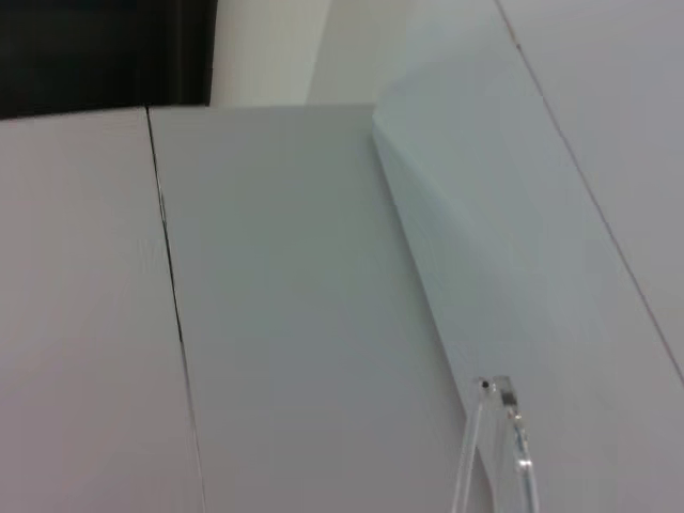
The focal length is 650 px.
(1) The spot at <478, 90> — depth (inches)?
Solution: 31.3 inches, roughly.
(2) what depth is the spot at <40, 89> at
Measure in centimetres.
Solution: Approximately 231.4 centimetres.
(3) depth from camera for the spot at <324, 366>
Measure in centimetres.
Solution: That's 84.3 centimetres.
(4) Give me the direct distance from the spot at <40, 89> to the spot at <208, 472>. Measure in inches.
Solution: 78.9 inches or so.
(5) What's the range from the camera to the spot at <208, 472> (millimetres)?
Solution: I'd say 757 millimetres.
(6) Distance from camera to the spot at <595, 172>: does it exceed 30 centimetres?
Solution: yes
